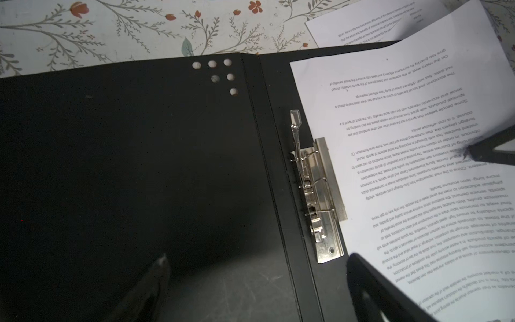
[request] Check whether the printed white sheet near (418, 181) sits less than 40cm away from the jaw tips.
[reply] Yes.
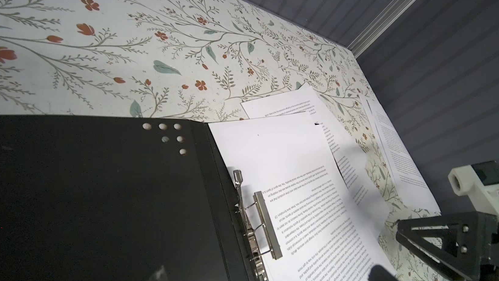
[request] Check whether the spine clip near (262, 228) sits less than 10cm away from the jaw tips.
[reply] No.
